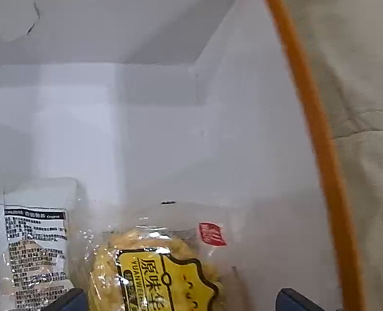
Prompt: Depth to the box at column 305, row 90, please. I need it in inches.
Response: 6.2

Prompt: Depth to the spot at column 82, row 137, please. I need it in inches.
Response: 8.8

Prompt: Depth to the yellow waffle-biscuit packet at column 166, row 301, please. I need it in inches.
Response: 6.6

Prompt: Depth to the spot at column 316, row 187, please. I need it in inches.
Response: 5.9

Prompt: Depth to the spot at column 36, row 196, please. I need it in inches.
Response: 7.4

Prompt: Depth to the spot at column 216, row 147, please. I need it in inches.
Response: 9.4

